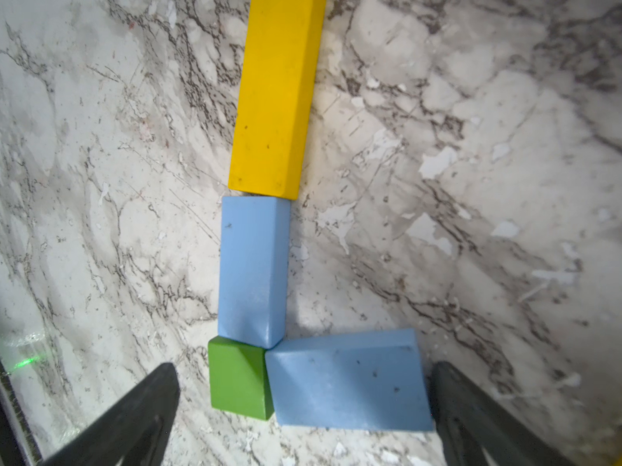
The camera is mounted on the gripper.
lens-to-pixel (383, 441) distance ... 0.11 meters.
pixel (304, 126) depth estimate ... 0.11 meters.
pixel (168, 79) z distance from camera ... 0.15 meters.
greater camera distance (pixel (598, 277), pixel (87, 20)) ... Pixel (87, 20).
dist pixel (598, 277) to pixel (87, 20) ... 0.30 meters.
pixel (542, 168) distance from lens ... 0.09 meters.
